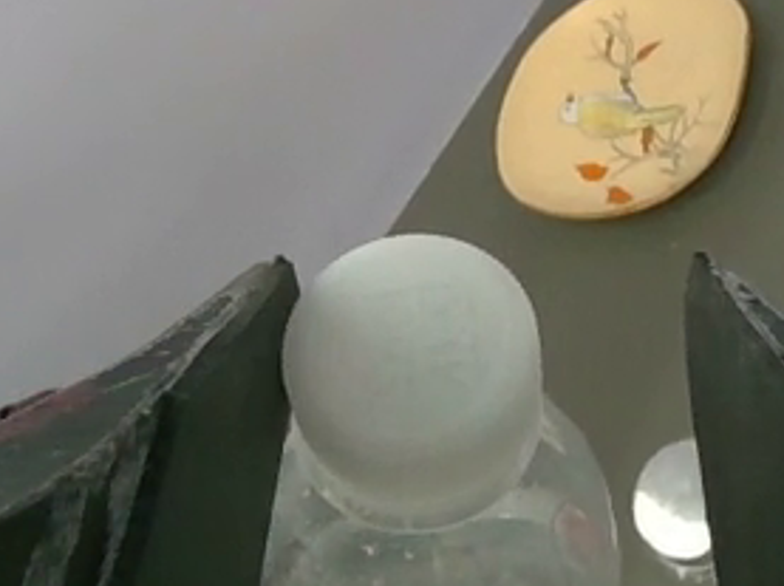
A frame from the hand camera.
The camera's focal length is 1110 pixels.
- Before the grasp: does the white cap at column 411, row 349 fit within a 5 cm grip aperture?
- yes
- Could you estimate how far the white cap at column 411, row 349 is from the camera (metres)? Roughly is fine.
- 0.13 m
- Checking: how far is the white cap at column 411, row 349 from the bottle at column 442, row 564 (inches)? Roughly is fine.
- 3 in
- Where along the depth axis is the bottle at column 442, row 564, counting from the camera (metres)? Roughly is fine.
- 0.18 m
